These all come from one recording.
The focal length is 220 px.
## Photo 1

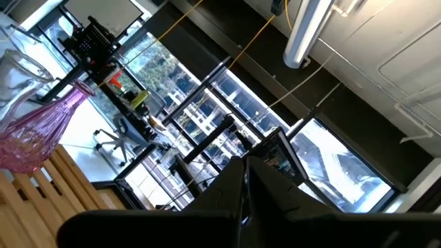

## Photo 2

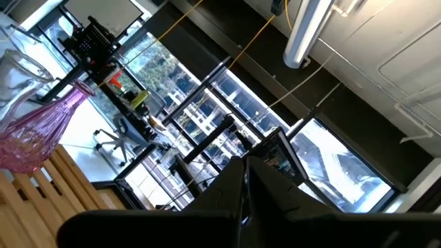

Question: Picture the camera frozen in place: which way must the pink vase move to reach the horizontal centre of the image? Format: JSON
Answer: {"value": "right"}

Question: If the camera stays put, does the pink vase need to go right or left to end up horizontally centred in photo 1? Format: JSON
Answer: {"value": "right"}

